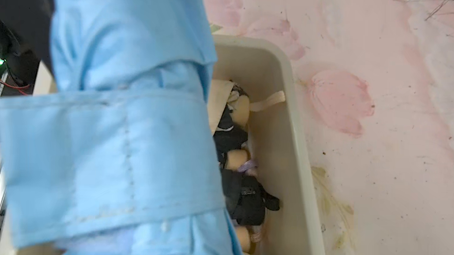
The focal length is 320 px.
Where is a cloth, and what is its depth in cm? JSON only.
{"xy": [113, 179], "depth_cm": 7.6}
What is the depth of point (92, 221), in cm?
7.4
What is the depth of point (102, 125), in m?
0.08
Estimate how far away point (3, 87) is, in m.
0.38
